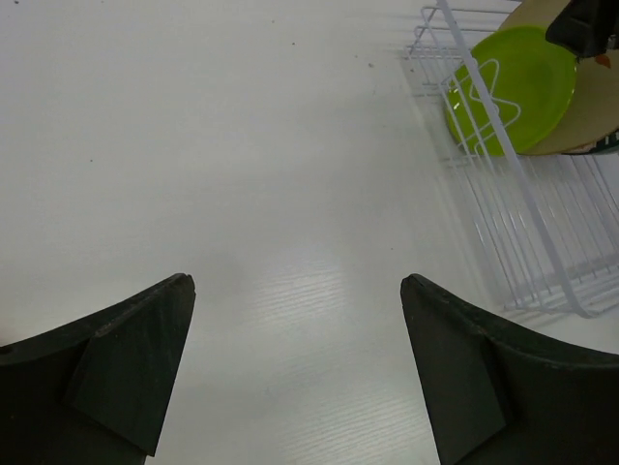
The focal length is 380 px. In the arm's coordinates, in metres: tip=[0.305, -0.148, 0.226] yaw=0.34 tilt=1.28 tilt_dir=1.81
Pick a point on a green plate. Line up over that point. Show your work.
Green plate: pixel (527, 72)
Spot straight below the gripper: (229, 338)
Gap right in the image ≈ 0.302 m
Gap up in the image ≈ 0.293 m
Image right, in the arm's axes = (cos(yaw), sin(yaw)) = (cos(0.34), sin(0.34)) = (0.943, 0.333)
Image up, in the arm's axes = (-sin(yaw), cos(yaw)) = (-0.333, 0.943)
Move = gap right × image right + gap up × image up = 0.302 × (0.943, 0.333) + 0.293 × (-0.333, 0.943) = (0.187, 0.377) m
New position = tip + move = (0.305, -0.148) + (0.187, 0.377) = (0.492, 0.229) m
Distance to move = √(0.187² + 0.377²) = 0.421 m
Lined up before the move (within 0.02 m)? 0.421 ≥ 0.02, so no
